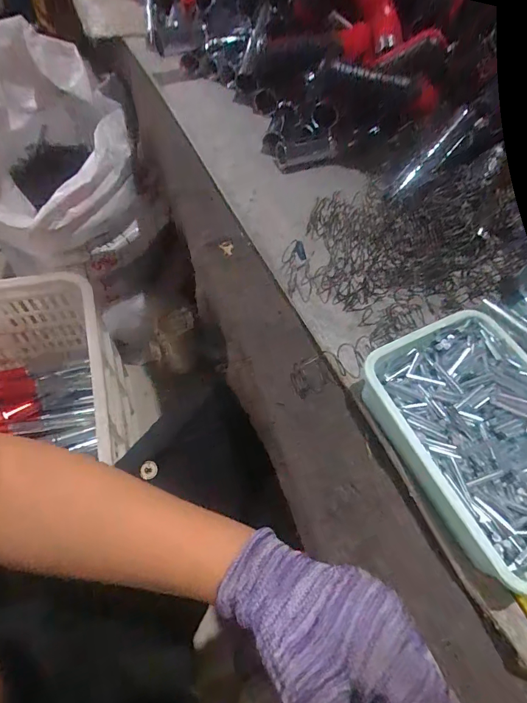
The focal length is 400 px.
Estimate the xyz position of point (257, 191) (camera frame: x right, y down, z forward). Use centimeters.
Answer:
(-0.6, -17.1, 43.2)

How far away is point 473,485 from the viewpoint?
26.0 cm

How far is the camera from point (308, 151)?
44.3 cm

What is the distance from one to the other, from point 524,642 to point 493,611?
2.4cm

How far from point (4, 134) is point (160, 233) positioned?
14.69 inches

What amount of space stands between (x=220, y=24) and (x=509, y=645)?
0.66 meters

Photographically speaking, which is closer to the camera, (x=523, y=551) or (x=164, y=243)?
(x=523, y=551)

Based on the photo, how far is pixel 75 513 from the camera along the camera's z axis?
9.95 inches

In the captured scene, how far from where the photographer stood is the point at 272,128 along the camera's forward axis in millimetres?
449

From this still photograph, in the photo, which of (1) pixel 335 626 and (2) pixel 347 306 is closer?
(1) pixel 335 626

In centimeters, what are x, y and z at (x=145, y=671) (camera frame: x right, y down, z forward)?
(-10.2, 27.5, 34.8)

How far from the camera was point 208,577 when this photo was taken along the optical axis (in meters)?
0.24

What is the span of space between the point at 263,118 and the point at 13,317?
56.4 centimetres

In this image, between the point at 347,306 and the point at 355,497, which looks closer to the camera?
the point at 355,497

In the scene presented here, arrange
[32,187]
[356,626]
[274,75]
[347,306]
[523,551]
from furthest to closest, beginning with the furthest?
1. [32,187]
2. [274,75]
3. [347,306]
4. [523,551]
5. [356,626]

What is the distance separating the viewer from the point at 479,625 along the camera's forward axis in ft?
0.82

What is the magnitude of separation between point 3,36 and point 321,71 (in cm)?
57.0

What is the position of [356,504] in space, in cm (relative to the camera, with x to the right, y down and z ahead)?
(6.4, 10.6, 28.1)

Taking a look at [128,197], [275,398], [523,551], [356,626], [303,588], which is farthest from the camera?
[128,197]

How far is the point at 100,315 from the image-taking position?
830 mm

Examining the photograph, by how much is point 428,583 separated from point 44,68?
0.95 metres

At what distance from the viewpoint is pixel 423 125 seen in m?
0.40

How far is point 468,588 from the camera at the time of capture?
26.1 cm
